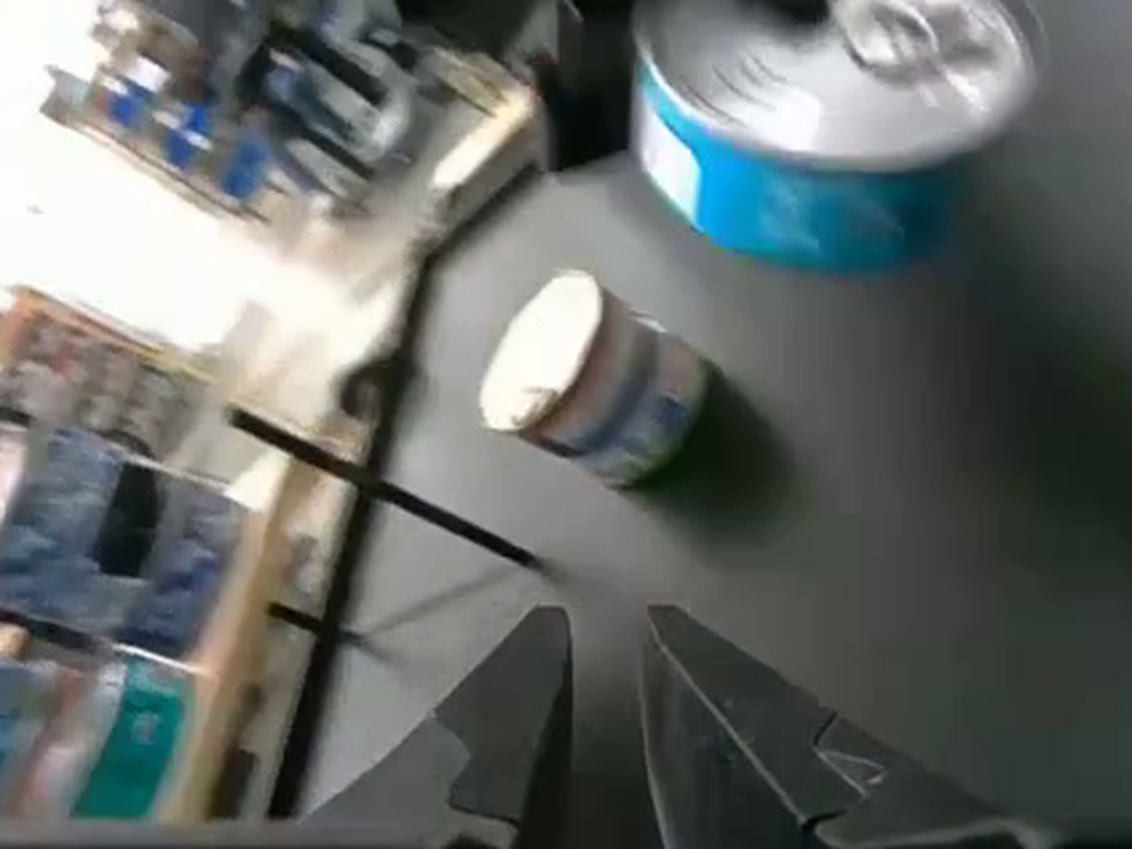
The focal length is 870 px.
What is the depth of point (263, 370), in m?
5.106
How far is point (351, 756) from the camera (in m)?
0.551
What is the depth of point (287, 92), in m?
4.312
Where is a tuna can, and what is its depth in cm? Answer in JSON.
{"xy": [814, 119], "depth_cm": 18.7}
